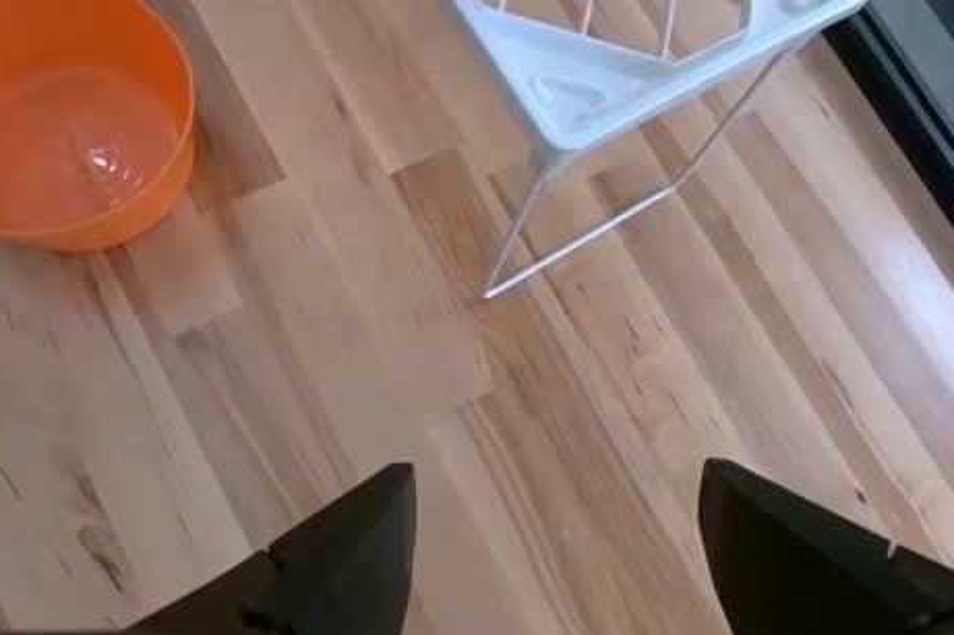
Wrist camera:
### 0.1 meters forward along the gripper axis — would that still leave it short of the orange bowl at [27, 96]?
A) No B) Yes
B)

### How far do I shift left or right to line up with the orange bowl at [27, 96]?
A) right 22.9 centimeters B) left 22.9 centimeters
B)

